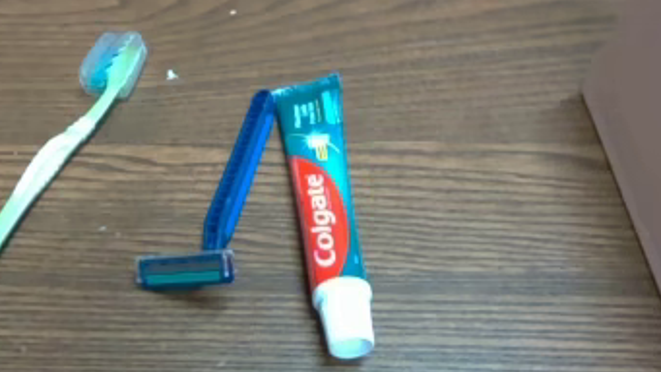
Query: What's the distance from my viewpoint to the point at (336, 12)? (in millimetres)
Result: 367 mm
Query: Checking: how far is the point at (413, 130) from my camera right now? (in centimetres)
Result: 30.8 cm
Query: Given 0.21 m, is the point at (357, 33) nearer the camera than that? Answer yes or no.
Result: No
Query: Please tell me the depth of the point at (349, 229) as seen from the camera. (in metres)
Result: 0.246 m
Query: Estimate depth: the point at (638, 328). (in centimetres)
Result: 24.7 cm
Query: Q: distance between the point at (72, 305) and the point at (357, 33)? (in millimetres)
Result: 213 mm
